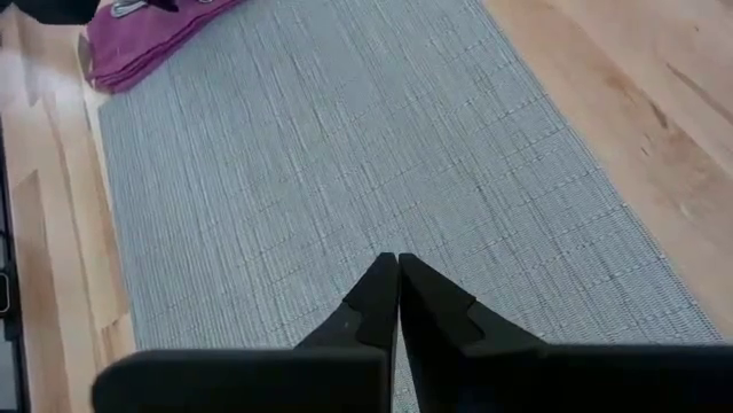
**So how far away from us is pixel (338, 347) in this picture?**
about 2 in

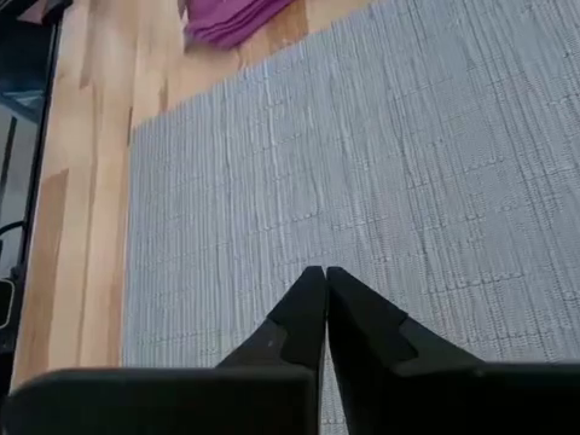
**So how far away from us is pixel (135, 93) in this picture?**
about 14 in

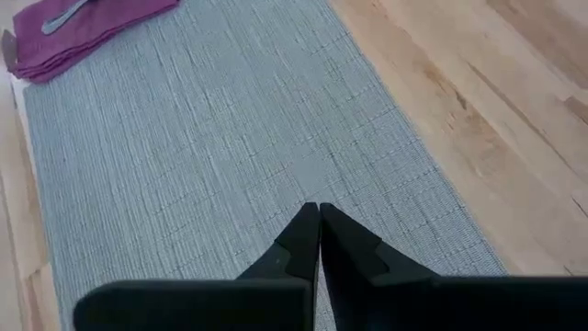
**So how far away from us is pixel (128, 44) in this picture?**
about 13 in

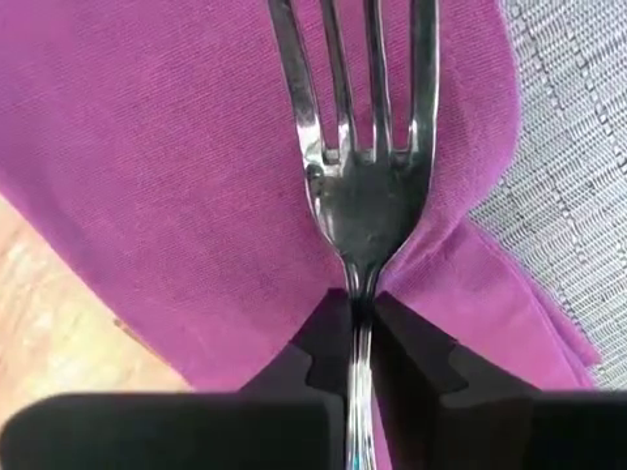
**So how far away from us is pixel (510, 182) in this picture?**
about 5 in

